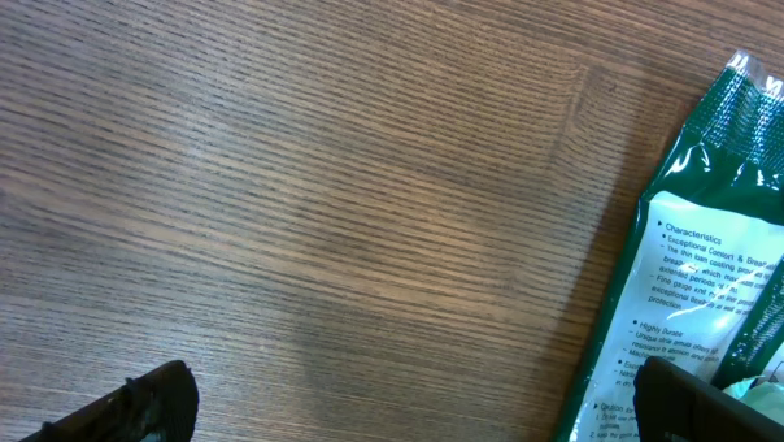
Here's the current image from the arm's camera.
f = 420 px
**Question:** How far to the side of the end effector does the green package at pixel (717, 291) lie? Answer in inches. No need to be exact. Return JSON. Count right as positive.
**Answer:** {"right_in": 4}

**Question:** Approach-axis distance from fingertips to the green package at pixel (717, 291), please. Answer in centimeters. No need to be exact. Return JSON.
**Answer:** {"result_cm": 5}

